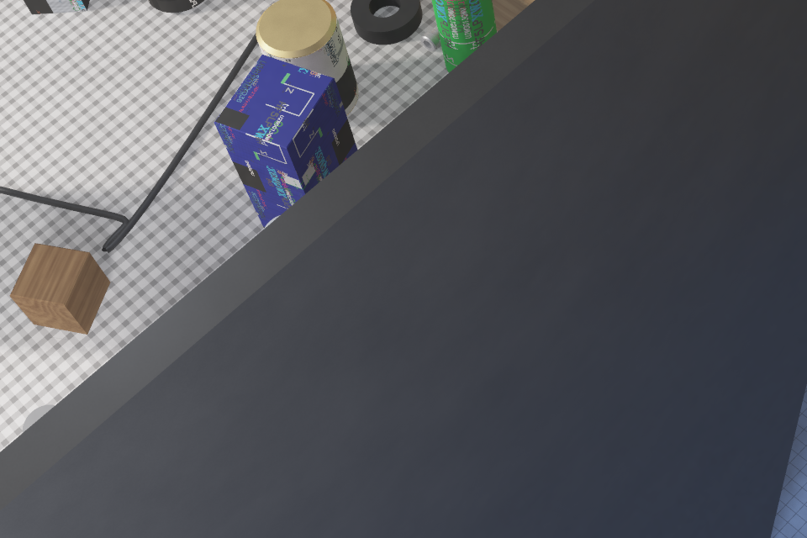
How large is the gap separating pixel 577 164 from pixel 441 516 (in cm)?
26.5

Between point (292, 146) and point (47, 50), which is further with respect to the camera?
point (47, 50)

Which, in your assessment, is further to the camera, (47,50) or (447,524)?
(47,50)

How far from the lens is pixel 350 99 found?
1209 mm

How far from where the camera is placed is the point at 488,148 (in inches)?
22.19

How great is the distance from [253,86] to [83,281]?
0.838 feet

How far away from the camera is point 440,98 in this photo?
1.764 ft

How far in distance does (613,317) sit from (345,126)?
0.330 meters

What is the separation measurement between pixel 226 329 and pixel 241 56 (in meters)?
0.809

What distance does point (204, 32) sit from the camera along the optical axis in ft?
4.295

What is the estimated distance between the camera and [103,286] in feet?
3.796

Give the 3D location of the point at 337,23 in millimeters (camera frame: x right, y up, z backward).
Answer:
(-59, 219, -1147)

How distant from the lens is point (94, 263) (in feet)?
3.724

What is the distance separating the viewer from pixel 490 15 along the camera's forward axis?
3.800ft

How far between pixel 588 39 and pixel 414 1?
712mm

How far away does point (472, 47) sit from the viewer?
1.173 metres

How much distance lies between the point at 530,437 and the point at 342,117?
1.087 ft

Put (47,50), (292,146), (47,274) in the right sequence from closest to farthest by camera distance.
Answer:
1. (292,146)
2. (47,274)
3. (47,50)

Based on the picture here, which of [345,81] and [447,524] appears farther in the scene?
[345,81]

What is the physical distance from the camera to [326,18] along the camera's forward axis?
1142mm

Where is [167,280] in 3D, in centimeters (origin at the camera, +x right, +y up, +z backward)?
(-21.2, -1.0, -116.0)

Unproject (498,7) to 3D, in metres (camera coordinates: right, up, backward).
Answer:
(0.103, 0.281, -1.386)

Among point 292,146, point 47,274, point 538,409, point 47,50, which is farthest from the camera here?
point 47,50
